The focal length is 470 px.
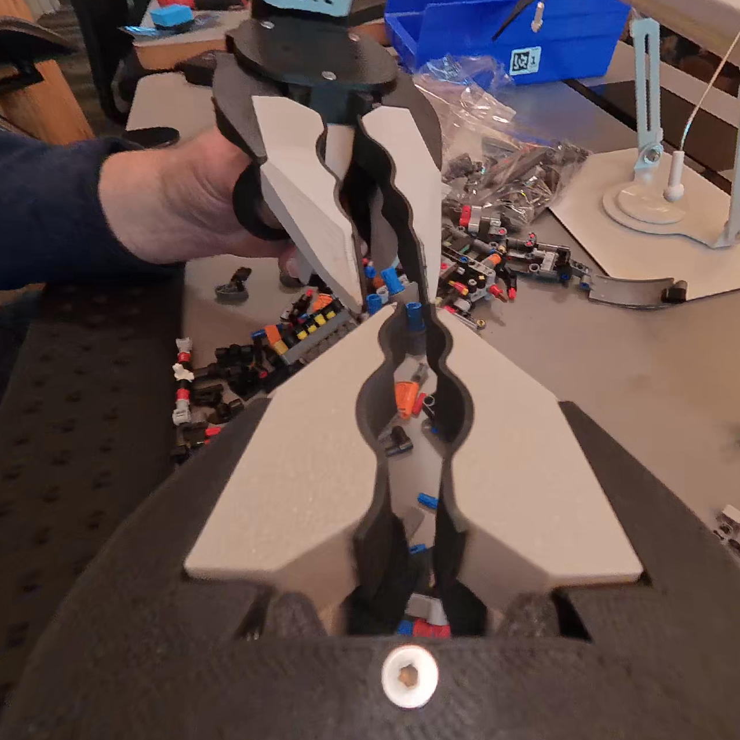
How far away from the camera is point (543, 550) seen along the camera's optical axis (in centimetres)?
6.5

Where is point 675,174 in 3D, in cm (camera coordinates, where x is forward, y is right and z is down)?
(23.9, 17.2, -10.9)

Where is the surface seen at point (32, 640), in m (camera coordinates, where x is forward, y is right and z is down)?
(0.213, -0.136, 0.110)

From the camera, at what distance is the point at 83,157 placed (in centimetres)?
32.1

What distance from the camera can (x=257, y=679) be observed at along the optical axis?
5.2 centimetres

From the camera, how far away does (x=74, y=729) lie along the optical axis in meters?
0.053

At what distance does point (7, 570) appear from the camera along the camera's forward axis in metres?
0.234

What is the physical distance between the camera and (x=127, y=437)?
0.899 feet

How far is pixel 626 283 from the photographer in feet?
1.085

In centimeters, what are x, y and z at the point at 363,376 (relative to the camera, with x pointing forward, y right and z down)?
(10.1, 0.0, 0.1)

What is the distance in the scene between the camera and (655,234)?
371 millimetres

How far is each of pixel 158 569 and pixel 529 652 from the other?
0.049 metres

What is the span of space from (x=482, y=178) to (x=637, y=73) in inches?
6.16

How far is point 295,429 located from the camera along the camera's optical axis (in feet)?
0.293
